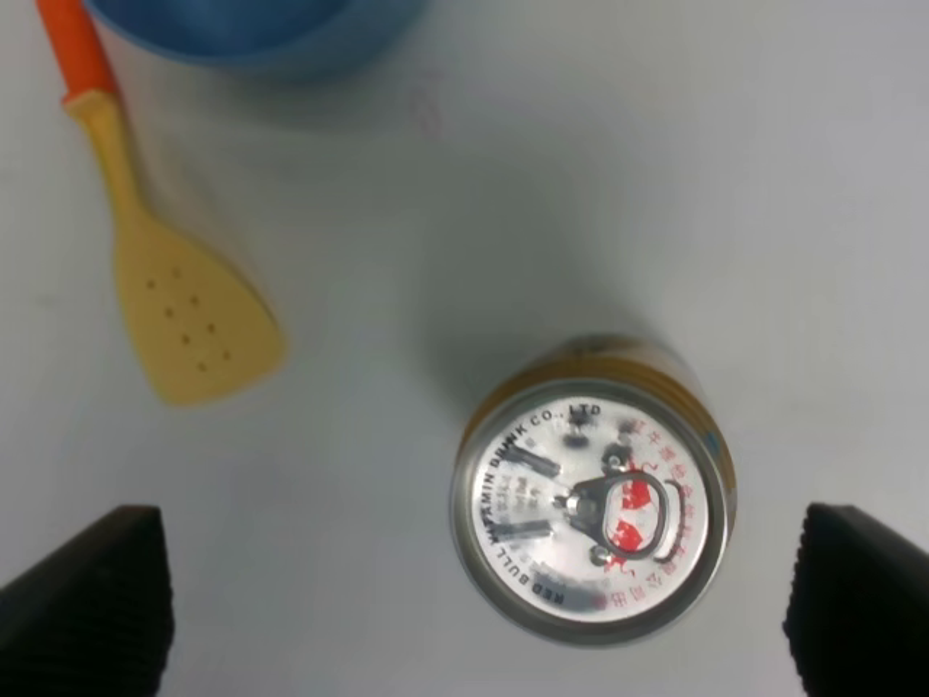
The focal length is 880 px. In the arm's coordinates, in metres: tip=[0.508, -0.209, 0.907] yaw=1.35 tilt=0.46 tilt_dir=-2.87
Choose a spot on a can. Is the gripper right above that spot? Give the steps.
Can: pixel (594, 487)
Where the gripper would land: (543, 492)
Gap right in the image: about 0.011 m
Gap up in the image: about 0.001 m
Image right, in the arm's axes = (cos(yaw), sin(yaw)) = (cos(1.35), sin(1.35)) = (0.219, 0.976)
Image up, in the arm's axes = (-sin(yaw), cos(yaw)) = (-0.976, 0.219)
Move = gap right * image right + gap up * image up = 0.011 * (0.219, 0.976) + 0.001 * (-0.976, 0.219) = (0.001, 0.011) m
Goal = tip + move = (0.508, -0.209) + (0.001, 0.011) = (0.509, -0.198) m
Length of the move = sqrt(0.001^2 + 0.011^2) = 0.011 m
Lined up (within 0.02 m)? 0.011 < 0.02, so yes
